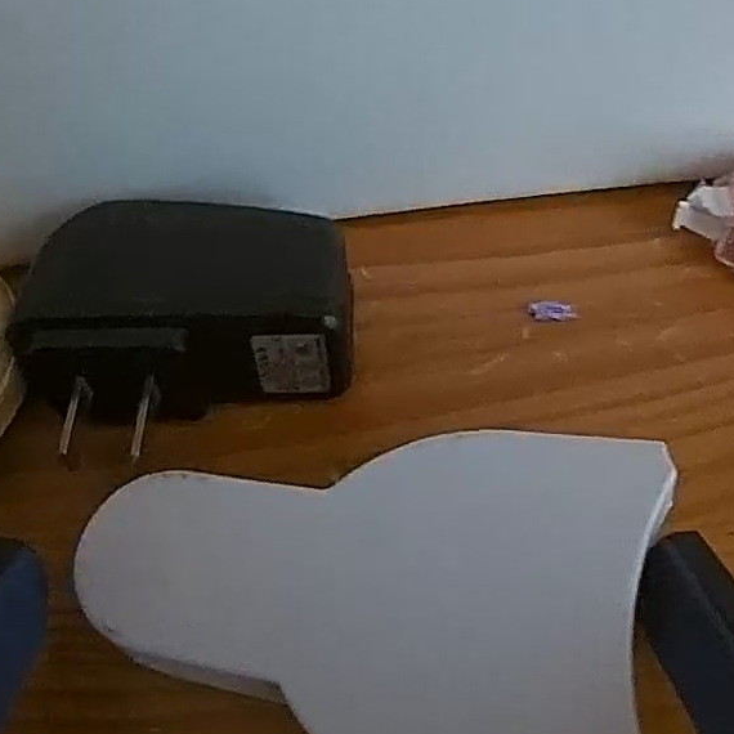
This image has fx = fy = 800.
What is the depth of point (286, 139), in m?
0.145
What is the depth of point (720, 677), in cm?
8.2
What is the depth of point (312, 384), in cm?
13.9
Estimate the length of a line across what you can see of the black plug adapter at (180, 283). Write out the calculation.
Real size ≈ 3.9 cm
Edges: (180, 202), (180, 417)
Size in pixels = 417 - 202 = 215 px
